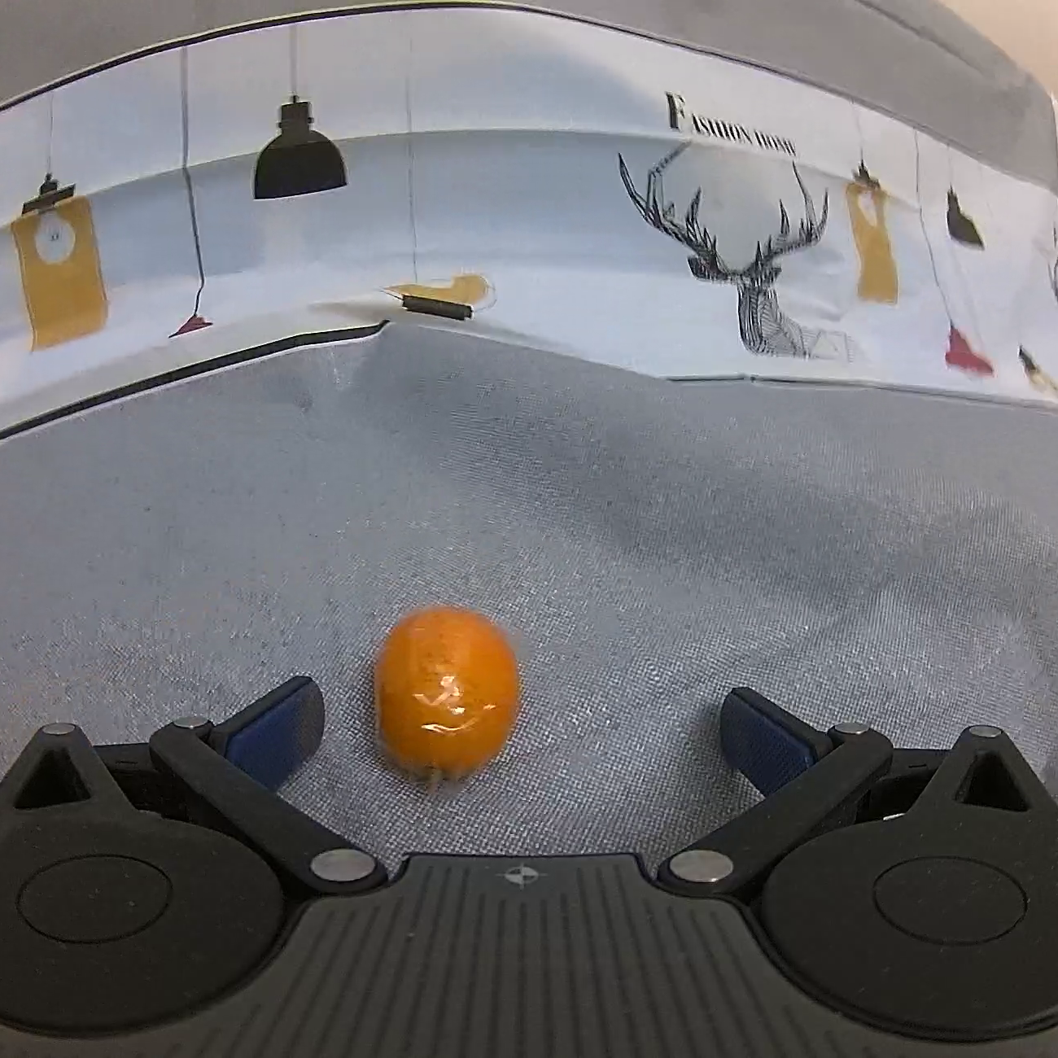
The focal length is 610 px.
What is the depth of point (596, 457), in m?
0.208
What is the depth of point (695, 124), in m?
0.329
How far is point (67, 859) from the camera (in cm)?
4.6
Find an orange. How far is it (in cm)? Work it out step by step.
Location: (445, 666)
Edges: (446, 607), (446, 778)
Size in the image = 778 - 607 = 171 px
Physical size ≈ 3.9 cm
Distance from the camera = focal length · physical size / size in the image = 610 · 3.9 / 171 = 13.9 cm
